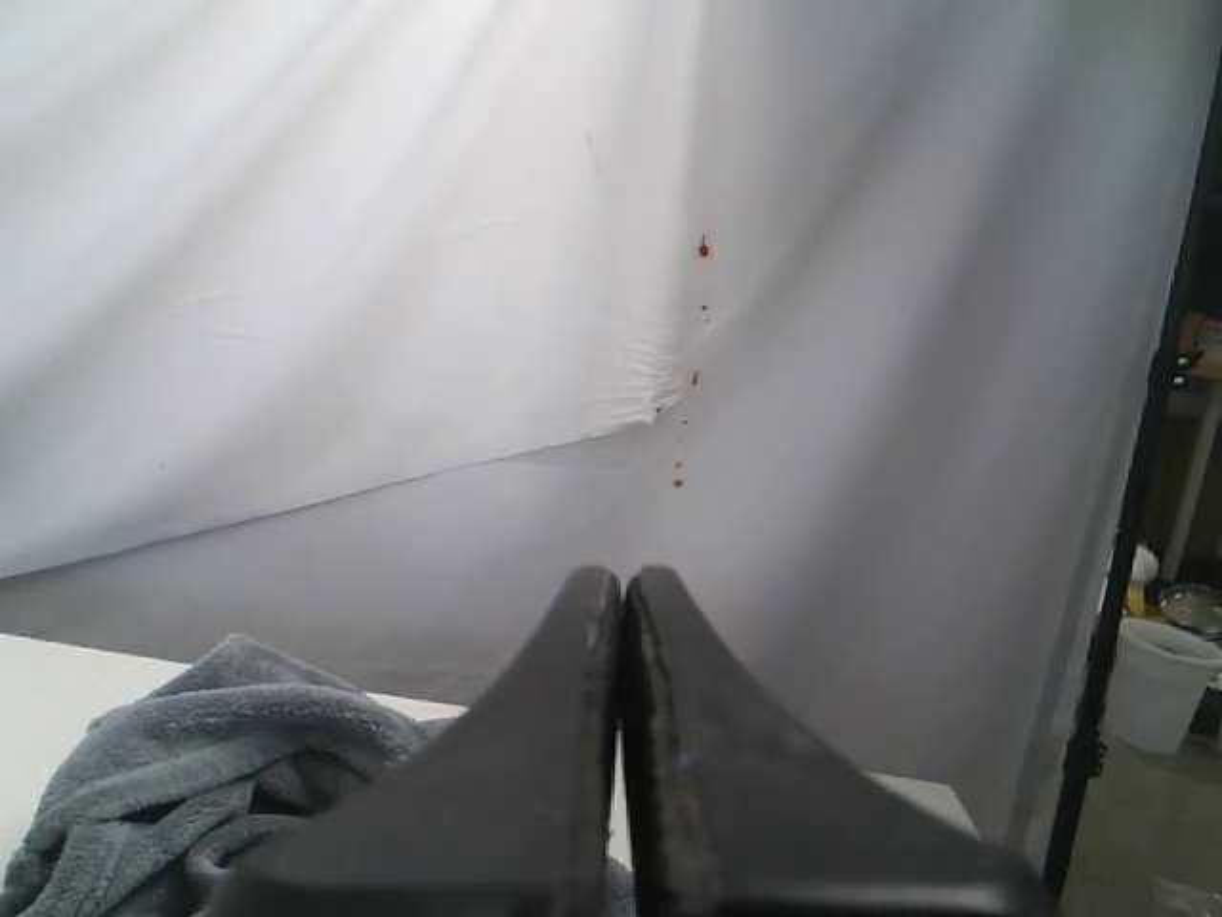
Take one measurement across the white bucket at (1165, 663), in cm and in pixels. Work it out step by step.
Actual span: about 34.0 cm
Opposite edges: (1150, 752), (1174, 630)
Span in the image = sqrt((1174 - 1150)^2 + (752 - 630)^2) = 124 px
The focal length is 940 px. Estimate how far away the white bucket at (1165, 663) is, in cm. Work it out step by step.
Distance = focal length * actual span / span in the image = 940 * 34.0 / 124 = 257.7 cm
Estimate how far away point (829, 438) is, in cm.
100.2
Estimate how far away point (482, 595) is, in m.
1.035
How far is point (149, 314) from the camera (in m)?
0.962
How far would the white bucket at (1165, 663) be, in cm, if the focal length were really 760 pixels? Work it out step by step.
Distance = focal length * actual span / span in the image = 760 * 34.0 / 124 = 208.4 cm
